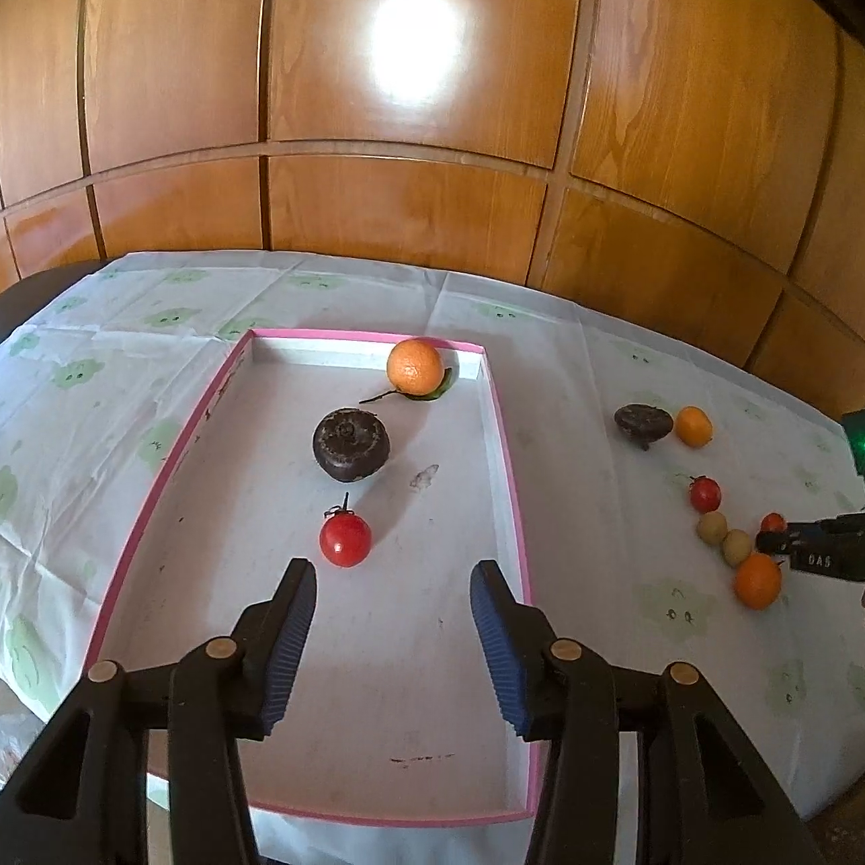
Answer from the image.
estimated width of the red tomato = 25 millimetres
closer: the dark fruit or the bench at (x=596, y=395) = The dark fruit
the red tomato at (x=345, y=540)–the bench distance = 265 millimetres
camera depth of the red tomato = 188 millimetres
